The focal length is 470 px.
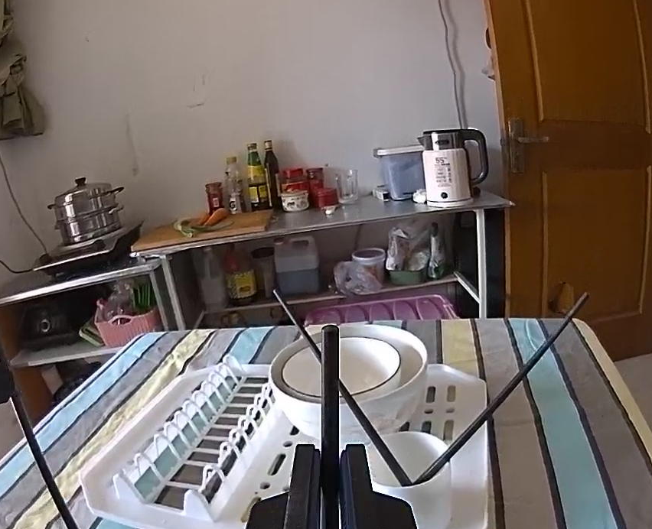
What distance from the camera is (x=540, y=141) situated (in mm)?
1431

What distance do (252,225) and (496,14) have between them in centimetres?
106.1

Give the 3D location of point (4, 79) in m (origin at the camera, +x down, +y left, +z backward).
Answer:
(-0.805, 1.266, -1.469)

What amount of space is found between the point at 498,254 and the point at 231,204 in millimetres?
1002

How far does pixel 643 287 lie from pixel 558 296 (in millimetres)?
437

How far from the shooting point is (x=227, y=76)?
67.30 inches

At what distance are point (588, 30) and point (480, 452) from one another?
1.604m

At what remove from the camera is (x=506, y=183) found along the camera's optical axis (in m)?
1.492

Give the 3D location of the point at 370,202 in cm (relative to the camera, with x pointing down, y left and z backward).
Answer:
(-22.1, -15.5, -167.3)

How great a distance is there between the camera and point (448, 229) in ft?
5.913

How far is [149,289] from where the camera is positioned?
1.481 meters

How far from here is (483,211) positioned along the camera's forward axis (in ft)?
4.657

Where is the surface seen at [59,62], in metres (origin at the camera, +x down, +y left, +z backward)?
(-0.903, 1.101, -1.634)

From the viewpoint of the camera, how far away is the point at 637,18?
131.5 cm

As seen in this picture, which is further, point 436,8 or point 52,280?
point 436,8

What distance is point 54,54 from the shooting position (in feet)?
5.322

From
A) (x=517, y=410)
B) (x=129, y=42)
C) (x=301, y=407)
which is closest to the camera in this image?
(x=301, y=407)

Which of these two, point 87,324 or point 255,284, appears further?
point 255,284

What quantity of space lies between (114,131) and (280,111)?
676 mm

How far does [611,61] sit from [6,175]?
232.9 centimetres

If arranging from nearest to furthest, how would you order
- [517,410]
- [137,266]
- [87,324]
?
[517,410], [137,266], [87,324]

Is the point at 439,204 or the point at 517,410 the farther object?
the point at 439,204

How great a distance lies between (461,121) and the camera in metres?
1.781
